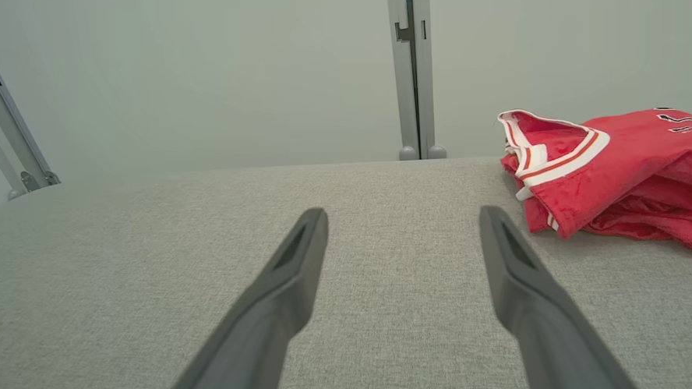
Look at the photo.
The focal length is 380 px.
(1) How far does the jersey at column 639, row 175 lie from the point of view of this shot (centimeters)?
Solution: ~25.0 cm
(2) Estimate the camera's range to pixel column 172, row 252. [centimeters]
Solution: ~38.3 cm
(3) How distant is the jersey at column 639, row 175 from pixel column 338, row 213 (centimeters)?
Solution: ~26.0 cm
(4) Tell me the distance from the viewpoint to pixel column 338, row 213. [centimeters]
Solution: ~39.3 cm
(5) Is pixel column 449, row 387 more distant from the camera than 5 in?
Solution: yes
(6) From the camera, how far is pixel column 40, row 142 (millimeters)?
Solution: ~1067 mm
